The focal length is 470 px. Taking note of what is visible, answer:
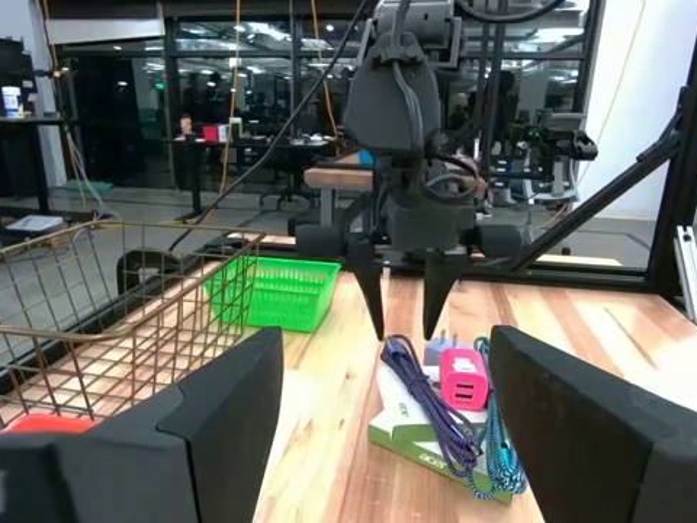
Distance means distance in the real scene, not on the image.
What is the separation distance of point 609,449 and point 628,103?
4423 millimetres

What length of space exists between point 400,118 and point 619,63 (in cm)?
419.6

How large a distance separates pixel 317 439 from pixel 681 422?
13.64 inches

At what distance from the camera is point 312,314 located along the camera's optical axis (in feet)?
1.82

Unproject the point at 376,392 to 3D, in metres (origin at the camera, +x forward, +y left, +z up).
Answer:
(0.443, -0.027, -0.124)

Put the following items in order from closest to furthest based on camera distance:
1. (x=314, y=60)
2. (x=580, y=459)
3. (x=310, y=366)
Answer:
(x=580, y=459) < (x=310, y=366) < (x=314, y=60)

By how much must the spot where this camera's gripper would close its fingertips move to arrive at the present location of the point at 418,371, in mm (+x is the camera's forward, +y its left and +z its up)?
(282, -48, -71)

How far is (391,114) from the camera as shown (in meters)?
0.30

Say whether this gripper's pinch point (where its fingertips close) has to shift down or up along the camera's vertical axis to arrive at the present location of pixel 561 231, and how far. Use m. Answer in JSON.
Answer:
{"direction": "up", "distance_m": 0.066}

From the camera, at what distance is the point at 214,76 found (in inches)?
157.08

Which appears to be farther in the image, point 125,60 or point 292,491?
point 125,60

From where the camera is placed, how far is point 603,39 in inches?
142.30

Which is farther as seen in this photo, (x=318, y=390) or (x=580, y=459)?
(x=318, y=390)

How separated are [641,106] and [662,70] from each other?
0.29 m

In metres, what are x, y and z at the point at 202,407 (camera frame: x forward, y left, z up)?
(0.067, 0.021, -0.021)

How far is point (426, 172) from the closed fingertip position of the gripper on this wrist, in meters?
0.23

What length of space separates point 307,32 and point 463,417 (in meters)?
4.00

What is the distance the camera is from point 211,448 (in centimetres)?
6.4

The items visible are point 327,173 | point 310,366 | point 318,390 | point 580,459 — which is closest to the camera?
point 580,459

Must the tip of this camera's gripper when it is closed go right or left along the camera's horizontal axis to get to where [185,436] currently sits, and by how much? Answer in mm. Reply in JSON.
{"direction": "left", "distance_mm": 31}

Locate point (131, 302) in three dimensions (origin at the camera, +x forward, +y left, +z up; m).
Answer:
(0.591, 0.274, -0.052)

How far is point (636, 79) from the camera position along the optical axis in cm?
364.8

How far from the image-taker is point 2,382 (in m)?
0.43

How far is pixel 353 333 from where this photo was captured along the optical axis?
22.26 inches

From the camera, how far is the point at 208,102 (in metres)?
4.06

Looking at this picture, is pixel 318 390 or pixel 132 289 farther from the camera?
pixel 132 289

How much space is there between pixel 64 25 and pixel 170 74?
3.208 feet
